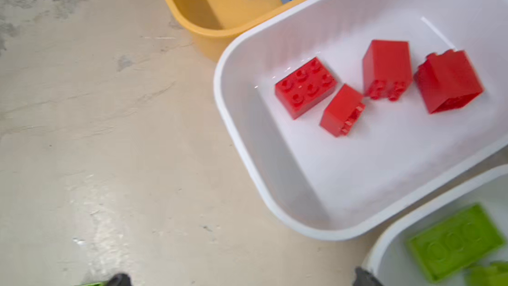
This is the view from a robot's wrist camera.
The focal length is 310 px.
Could the gripper sweep through the whole left half of the photo and hit the part of the white rounded plastic tub at pixel (334, 186)?
no

The lime green lego at pixel (460, 239) never gets reached by a sideways scan starting at the image centre if the scan goes which way, left or right?
left

